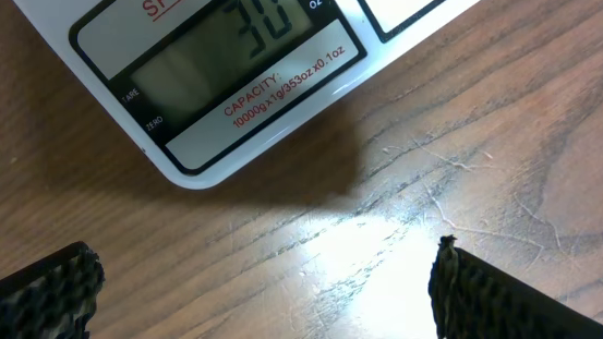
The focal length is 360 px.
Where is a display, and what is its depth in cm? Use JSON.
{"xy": [199, 67], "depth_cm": 10.3}
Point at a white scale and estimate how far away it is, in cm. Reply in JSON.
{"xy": [216, 38], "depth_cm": 10.1}
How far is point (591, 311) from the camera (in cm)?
14.0
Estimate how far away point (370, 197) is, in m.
0.131
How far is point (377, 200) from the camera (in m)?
0.131
